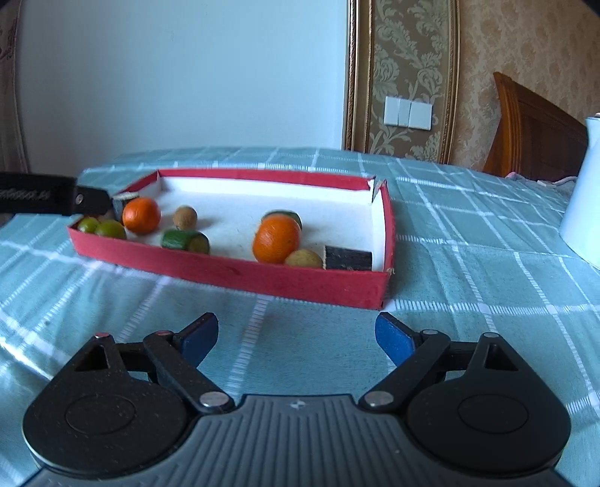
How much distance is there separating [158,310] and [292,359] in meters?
0.107

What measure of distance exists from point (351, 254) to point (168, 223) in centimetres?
21.4

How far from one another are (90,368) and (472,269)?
0.970ft

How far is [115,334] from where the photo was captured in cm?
16.5

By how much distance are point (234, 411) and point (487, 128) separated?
1254 millimetres

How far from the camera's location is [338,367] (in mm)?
155

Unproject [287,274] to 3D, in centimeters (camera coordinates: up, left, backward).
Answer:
(-1.6, 0.6, -18.8)

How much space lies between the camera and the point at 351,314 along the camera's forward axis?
0.635 feet

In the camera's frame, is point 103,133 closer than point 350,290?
No

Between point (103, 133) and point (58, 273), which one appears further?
point (103, 133)

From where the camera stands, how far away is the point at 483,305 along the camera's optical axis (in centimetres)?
19.6

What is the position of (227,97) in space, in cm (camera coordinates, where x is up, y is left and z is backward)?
(47.5, 22.0, -76.7)

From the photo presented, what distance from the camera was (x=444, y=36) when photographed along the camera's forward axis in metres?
0.632

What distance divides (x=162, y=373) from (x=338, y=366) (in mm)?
115

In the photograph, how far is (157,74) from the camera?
685mm

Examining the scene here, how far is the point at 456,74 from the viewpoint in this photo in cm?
70.4

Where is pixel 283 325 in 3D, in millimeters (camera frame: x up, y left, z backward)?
(-52, 9, -185)

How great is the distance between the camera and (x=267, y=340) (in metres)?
0.174

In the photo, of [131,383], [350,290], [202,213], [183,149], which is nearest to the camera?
[131,383]

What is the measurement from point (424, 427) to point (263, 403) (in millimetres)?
35

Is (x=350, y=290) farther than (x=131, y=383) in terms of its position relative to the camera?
Yes

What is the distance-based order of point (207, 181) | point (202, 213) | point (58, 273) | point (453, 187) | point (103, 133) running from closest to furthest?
point (58, 273), point (202, 213), point (207, 181), point (453, 187), point (103, 133)

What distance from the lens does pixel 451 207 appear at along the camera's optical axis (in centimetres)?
36.6
